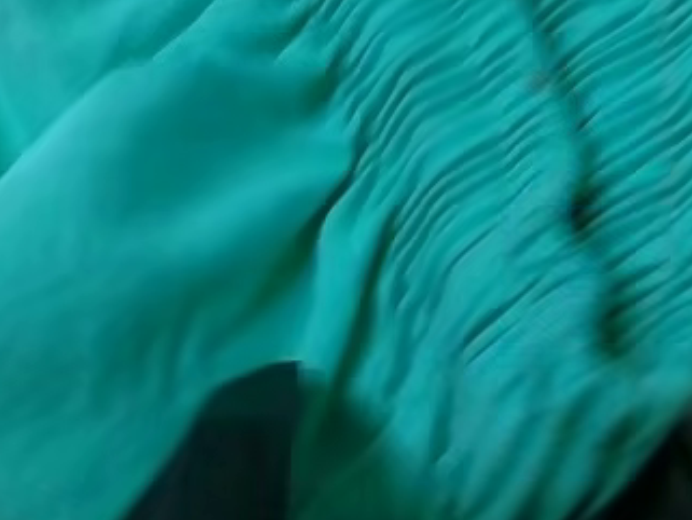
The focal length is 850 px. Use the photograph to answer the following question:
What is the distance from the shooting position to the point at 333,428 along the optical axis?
92mm

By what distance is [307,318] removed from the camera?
0.102 metres

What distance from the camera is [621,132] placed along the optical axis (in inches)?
3.50

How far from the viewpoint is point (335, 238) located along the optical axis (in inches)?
3.91

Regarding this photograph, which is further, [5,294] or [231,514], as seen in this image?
[5,294]

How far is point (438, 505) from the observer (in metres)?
0.086

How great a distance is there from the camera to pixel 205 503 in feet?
0.232

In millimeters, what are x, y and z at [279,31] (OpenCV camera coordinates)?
(-8, -28, 105)

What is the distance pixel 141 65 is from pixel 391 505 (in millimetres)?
60

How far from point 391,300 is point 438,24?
0.104 feet

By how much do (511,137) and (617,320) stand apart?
0.076 feet

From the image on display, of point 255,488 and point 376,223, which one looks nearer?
point 255,488

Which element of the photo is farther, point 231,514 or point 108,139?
point 108,139

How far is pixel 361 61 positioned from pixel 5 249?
0.046 meters

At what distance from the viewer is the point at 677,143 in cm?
8.6

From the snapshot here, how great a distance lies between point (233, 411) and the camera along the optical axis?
0.081 meters

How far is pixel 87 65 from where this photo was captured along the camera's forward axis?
0.109m

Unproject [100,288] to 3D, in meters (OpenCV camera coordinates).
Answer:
(-0.027, 0.003, 0.095)

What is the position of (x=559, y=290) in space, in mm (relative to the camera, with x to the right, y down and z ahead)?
(20, 3, 82)

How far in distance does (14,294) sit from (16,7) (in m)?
0.042
